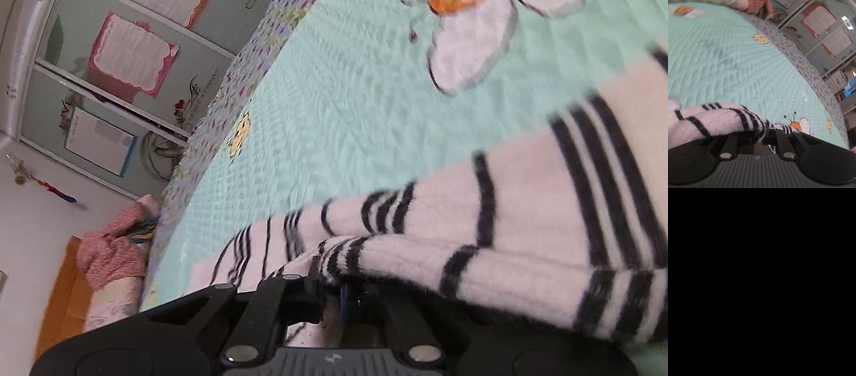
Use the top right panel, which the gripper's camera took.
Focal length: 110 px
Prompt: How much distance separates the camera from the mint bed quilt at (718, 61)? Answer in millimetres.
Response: 212 millimetres

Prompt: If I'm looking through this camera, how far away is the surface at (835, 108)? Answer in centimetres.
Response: 87.6 centimetres

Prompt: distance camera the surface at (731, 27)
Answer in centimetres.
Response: 35.1 centimetres

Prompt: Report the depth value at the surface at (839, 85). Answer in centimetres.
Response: 174.8 centimetres

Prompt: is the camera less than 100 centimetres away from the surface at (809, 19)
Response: no

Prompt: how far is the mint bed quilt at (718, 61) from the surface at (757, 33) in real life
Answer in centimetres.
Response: 36.9 centimetres

